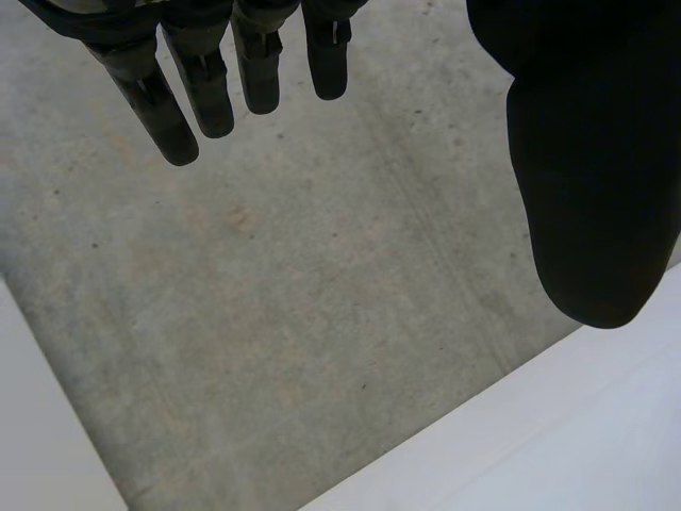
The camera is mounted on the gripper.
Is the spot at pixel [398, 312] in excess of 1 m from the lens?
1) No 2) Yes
1
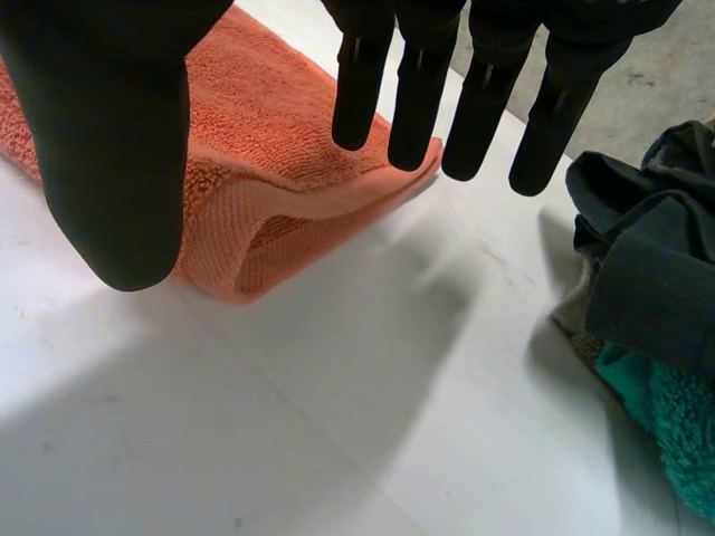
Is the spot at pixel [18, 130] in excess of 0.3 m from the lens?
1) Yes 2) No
2
